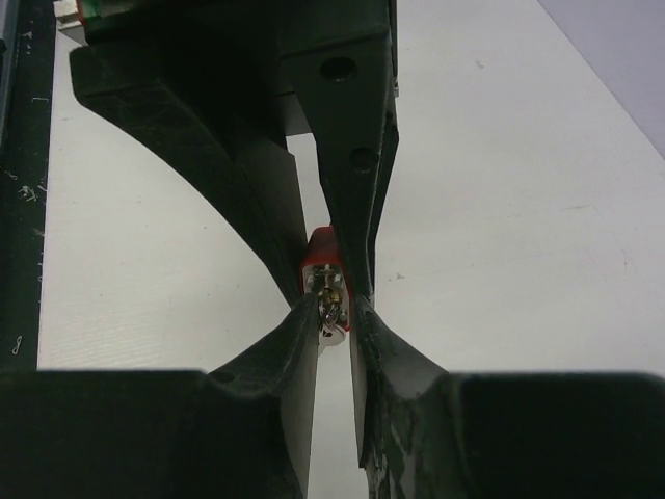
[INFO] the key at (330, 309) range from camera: 15.3 cm
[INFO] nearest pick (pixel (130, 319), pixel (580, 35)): Pixel (130, 319)
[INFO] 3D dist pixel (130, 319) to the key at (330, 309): 19.4 cm
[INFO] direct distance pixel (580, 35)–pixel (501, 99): 24.0 cm
